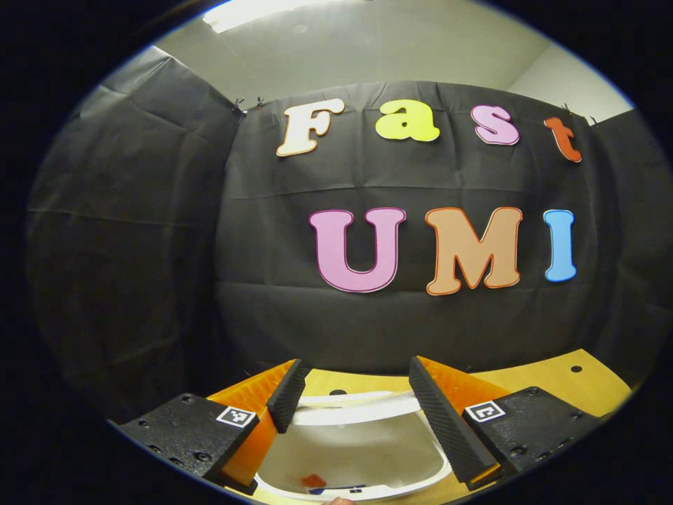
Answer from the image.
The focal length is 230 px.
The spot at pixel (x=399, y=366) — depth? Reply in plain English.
It's about 26.7 inches away.
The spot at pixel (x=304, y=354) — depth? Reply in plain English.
It's about 30.0 inches away.
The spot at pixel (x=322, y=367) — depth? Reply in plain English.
It's about 29.6 inches away.
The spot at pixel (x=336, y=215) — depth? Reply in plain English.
It's about 28.2 inches away.
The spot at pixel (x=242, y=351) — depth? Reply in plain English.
It's about 31.8 inches away.
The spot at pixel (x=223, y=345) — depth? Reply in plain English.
It's about 29.8 inches away.
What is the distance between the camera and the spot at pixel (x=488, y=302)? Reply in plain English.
Depth: 23.1 inches.
